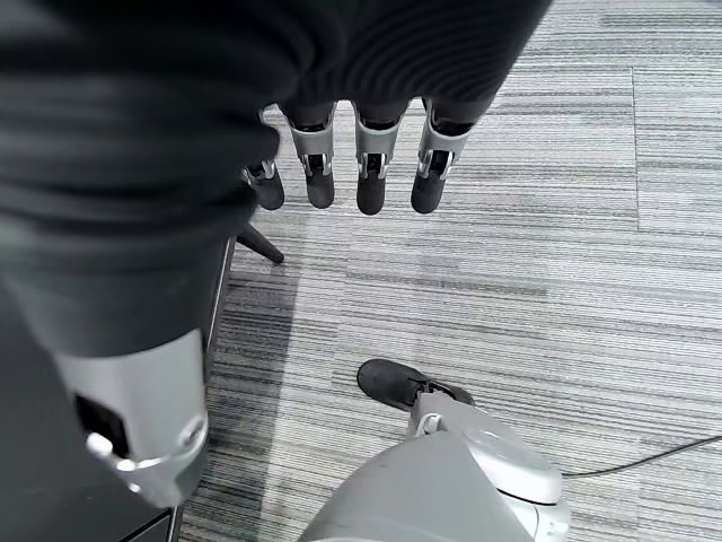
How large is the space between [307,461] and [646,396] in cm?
51.8

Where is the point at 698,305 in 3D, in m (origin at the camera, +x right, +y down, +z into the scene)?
(0.520, 0.025, 0.518)

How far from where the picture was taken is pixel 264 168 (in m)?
0.122

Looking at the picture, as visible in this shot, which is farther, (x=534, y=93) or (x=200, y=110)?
(x=534, y=93)

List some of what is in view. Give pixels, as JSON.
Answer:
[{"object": "floor", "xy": [542, 250]}]

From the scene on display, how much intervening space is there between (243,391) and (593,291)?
1.962ft

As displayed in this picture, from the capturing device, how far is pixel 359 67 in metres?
0.074

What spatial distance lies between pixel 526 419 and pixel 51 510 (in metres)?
0.560

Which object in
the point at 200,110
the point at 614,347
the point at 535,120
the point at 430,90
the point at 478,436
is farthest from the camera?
the point at 535,120

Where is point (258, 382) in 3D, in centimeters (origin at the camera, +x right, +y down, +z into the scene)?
(-15.3, 16.6, 63.0)

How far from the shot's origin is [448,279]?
1.954 feet

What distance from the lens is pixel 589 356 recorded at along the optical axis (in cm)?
53.4

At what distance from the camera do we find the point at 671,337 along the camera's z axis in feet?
1.698

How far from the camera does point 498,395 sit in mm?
548

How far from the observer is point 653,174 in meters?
0.563

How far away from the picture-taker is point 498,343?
0.562 m

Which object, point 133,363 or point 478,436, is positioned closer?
point 133,363

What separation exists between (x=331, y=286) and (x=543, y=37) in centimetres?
58.9
